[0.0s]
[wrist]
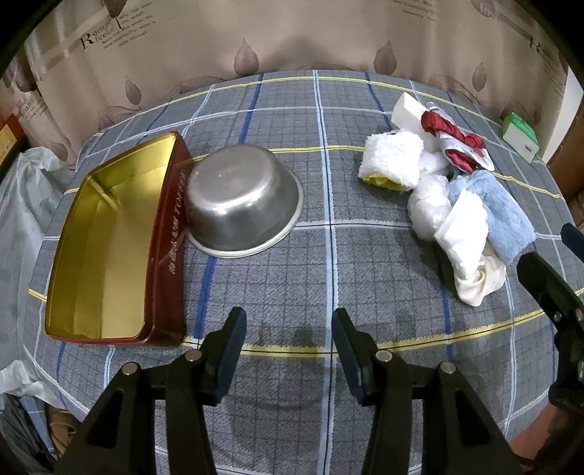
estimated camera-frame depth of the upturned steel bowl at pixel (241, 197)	6.9 in
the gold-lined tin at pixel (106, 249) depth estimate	8.4 in
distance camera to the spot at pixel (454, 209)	5.4 in
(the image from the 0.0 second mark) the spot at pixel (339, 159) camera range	9.4 in
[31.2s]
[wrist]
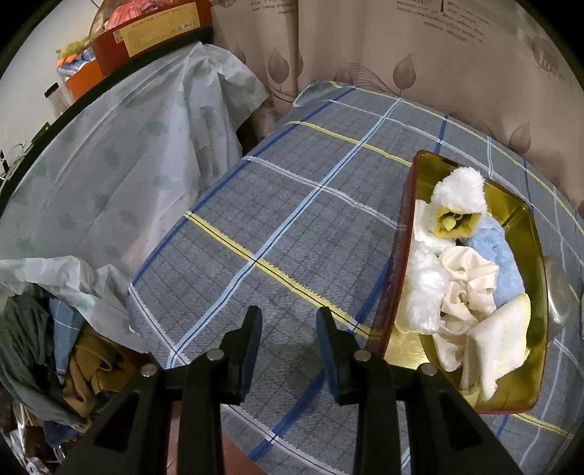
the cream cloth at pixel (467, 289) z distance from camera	5.1 in
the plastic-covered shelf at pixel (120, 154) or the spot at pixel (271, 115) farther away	the spot at pixel (271, 115)
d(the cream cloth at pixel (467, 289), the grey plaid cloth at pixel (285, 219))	7.1 in
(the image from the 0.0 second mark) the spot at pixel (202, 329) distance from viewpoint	6.5 in
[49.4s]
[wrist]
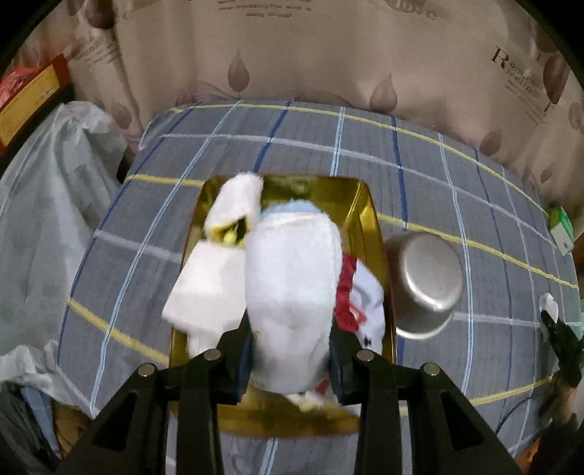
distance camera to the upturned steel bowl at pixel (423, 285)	7.1 in
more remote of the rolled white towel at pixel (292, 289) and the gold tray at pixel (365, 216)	the gold tray
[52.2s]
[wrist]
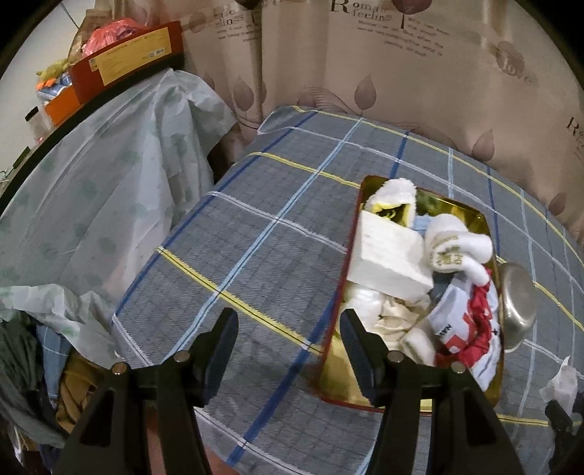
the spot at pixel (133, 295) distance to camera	8.7 in
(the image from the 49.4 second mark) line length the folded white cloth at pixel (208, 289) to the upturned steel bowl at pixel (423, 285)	7.3 in
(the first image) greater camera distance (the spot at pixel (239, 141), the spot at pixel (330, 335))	the spot at pixel (239, 141)
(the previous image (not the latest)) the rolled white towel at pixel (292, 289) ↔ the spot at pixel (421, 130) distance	17.7 in
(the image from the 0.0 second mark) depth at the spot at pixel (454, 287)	6.4 in
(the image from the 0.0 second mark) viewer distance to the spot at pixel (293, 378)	5.7 in
